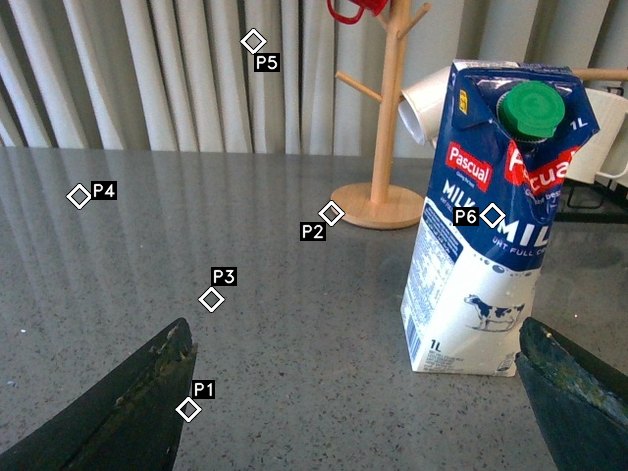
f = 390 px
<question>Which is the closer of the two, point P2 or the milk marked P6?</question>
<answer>milk marked P6</answer>
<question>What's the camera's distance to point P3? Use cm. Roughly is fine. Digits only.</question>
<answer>35</answer>
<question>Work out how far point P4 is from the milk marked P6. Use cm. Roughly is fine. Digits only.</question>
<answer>52</answer>
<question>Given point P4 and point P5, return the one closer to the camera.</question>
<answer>point P4</answer>
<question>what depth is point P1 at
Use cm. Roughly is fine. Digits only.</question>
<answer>25</answer>
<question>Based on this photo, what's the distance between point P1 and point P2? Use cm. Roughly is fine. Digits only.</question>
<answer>32</answer>
